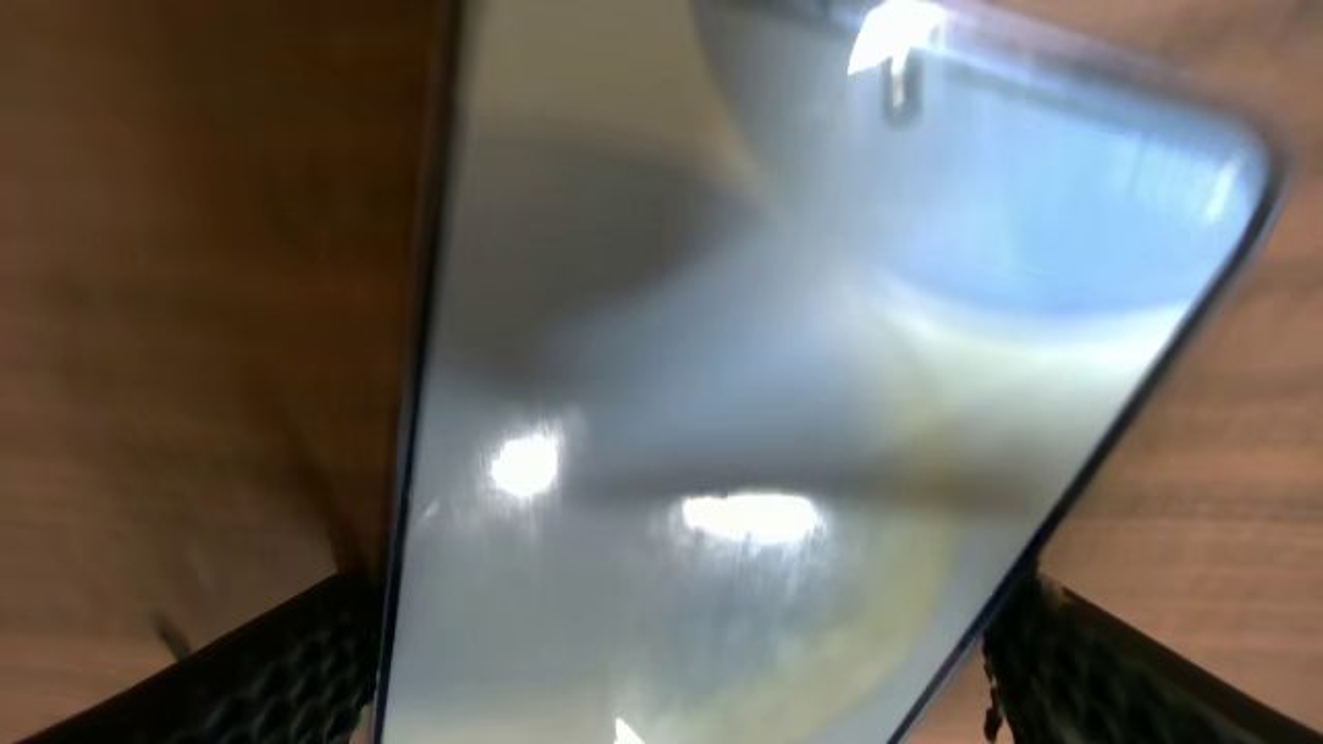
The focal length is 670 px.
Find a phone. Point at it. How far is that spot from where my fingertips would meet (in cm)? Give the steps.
Where the fingertips would meet: pixel (657, 611), depth ≈ 9.5 cm
Phone: pixel (842, 238), depth ≈ 6.9 cm
Ahead = object depth - fingertip depth = 6.9 - 9.5 = -2.6 cm
Right of the fingertips ≈ 1.9 cm
Down from the fingertips ≈ -4.8 cm
Total distance = √(ahead² + right² + down²) = √((-2.6)² + 1.9² + (-4.8)²) = 5.8 cm
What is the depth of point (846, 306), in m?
0.072
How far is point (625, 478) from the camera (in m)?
0.083
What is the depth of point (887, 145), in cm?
6.5
